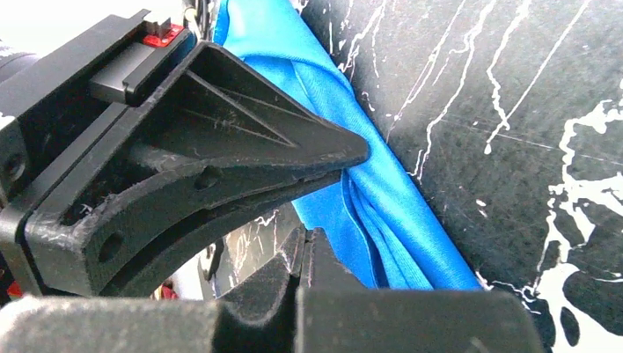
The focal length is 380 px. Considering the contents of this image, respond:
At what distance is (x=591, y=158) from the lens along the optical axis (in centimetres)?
9.5

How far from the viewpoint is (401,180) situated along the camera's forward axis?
15.0cm

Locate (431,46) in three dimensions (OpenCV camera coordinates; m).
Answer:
(0.046, -0.049, 0.145)

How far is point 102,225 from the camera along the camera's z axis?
8.5 centimetres

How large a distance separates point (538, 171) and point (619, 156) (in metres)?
0.02

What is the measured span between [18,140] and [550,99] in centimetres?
13.1

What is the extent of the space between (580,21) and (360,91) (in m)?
0.10

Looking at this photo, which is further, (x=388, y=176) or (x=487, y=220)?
(x=388, y=176)

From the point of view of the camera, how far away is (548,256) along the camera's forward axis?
0.10 metres

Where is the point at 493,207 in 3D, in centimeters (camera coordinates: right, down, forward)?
(5.9, 1.0, 12.0)

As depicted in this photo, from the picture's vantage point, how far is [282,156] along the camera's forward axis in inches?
5.59

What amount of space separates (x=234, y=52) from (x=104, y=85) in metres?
0.12

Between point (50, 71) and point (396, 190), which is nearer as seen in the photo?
point (50, 71)

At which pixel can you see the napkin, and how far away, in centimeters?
[375,195], 15.5 centimeters

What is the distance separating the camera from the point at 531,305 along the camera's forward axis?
0.11m

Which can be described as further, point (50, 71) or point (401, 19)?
point (401, 19)

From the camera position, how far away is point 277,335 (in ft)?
0.16

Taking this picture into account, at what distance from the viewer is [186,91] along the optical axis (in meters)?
0.14
